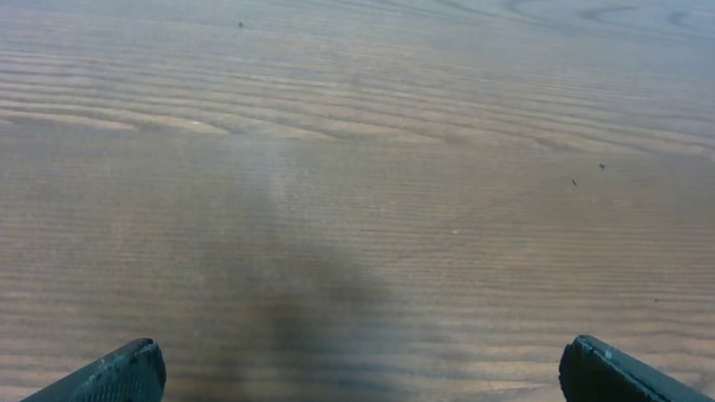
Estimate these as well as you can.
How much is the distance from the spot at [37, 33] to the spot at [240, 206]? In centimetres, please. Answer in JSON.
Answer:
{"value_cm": 24.7}
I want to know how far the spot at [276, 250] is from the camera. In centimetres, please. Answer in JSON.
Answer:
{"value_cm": 24.8}
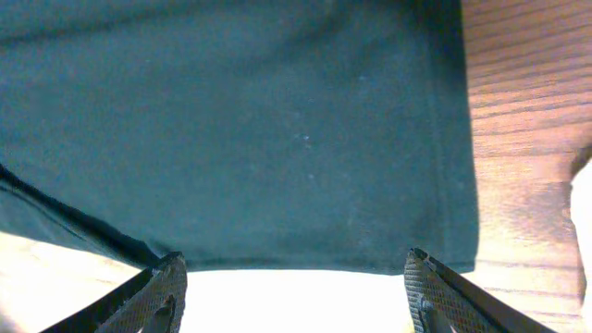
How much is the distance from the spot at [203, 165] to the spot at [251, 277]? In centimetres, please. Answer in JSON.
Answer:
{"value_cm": 9.7}
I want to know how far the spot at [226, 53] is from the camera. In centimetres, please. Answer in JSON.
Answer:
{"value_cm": 17.1}
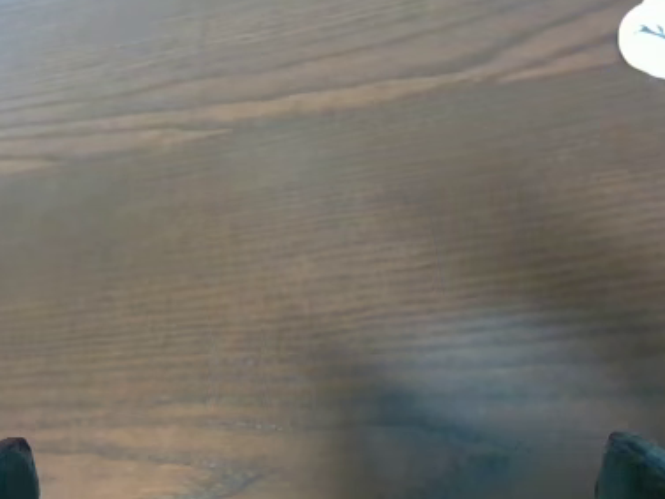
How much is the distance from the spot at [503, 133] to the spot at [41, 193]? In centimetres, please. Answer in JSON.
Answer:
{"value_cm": 24.8}
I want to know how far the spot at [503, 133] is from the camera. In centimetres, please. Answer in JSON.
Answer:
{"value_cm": 27.0}
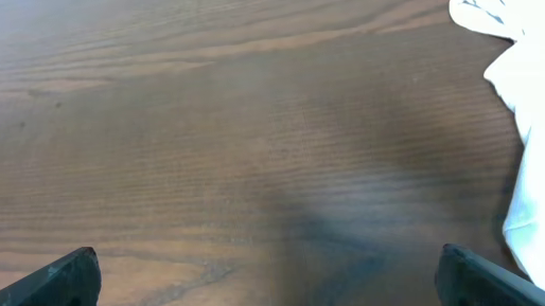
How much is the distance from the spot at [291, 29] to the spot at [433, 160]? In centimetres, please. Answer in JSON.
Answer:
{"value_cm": 17.3}
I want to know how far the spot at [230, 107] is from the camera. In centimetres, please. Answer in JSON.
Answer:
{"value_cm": 27.6}
